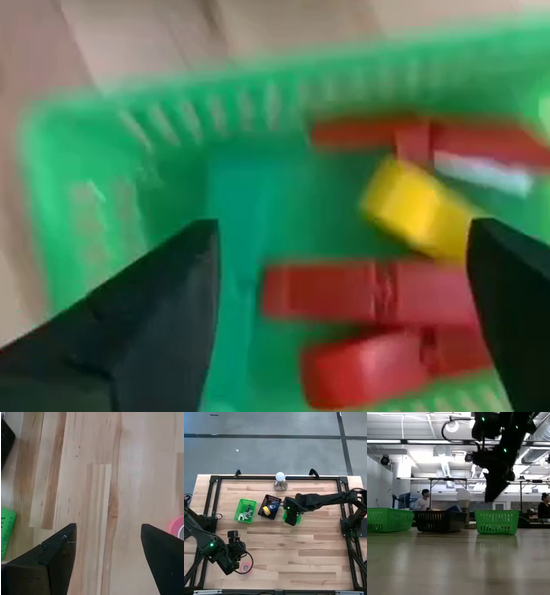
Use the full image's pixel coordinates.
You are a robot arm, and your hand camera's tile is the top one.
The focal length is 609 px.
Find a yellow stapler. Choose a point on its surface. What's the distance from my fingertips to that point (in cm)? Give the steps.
Where the fingertips would meet: pixel (357, 240), depth ~ 10.9 cm
Yellow stapler: pixel (414, 207), depth ~ 17.1 cm
Forward = object depth - fingertip depth = 17.1 - 10.9 = 6.2 cm
Right of the fingertips ~ 2.2 cm
Down from the fingertips ~ 0.1 cm
Straight-line distance = sqrt(forward**2 + right**2 + down**2) = sqrt(6.2**2 + 2.2**2 + 0.1**2) = 6.6 cm
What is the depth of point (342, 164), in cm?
18.5
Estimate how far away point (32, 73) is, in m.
0.18
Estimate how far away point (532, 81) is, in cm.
17.1
